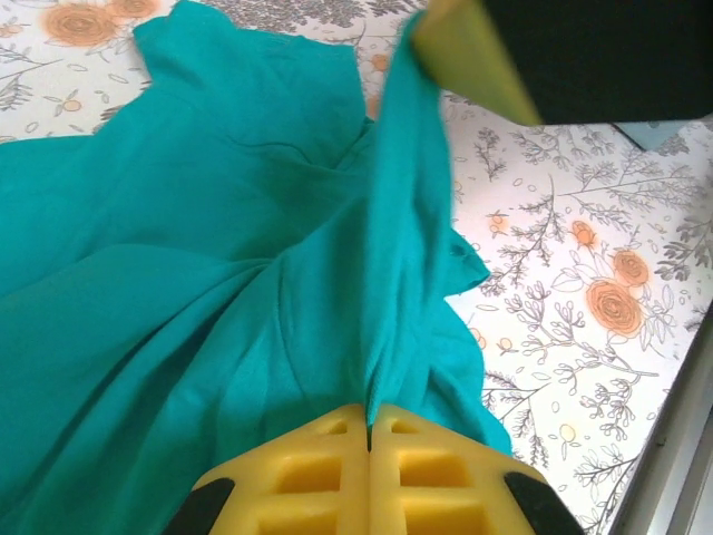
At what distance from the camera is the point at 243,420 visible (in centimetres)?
9.4

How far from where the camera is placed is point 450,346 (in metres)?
0.194

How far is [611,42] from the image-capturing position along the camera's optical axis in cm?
7.8

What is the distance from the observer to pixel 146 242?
0.203 m

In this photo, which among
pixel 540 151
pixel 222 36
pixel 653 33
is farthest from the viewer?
pixel 540 151

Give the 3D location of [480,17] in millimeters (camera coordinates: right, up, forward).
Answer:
(23, 48, 82)

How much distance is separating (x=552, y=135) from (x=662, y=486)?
0.841 ft

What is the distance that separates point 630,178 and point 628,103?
310 mm

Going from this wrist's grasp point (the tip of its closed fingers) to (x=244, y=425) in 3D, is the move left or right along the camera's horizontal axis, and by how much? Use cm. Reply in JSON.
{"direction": "left", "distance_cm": 2.7}

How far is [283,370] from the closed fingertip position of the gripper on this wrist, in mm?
22

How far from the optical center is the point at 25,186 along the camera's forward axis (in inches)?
8.22

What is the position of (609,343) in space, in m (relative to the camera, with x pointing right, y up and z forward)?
(0.152, -0.046, 0.262)

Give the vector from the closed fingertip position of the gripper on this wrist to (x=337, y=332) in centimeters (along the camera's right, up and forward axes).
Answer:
(-0.7, 2.0, 0.3)

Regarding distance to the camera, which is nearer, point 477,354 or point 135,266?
point 135,266

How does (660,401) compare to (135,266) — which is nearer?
(135,266)

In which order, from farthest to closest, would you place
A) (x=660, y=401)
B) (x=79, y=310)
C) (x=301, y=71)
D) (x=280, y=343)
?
(x=301, y=71), (x=660, y=401), (x=79, y=310), (x=280, y=343)

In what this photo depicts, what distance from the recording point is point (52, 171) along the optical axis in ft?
0.705

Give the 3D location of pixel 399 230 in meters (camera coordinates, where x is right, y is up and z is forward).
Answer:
(0.008, 0.008, 0.093)

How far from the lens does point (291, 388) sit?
0.095m

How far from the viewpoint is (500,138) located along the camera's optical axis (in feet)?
1.095

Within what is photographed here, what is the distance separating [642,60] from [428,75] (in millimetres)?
48

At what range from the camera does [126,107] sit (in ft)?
0.782

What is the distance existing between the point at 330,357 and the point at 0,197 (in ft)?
0.671

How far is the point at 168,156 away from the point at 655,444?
0.308 metres

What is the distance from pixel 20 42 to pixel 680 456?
0.460 metres

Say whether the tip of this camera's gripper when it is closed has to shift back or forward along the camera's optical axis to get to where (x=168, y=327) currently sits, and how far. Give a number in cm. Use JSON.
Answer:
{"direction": "forward", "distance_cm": 4.9}

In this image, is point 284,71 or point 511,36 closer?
point 511,36
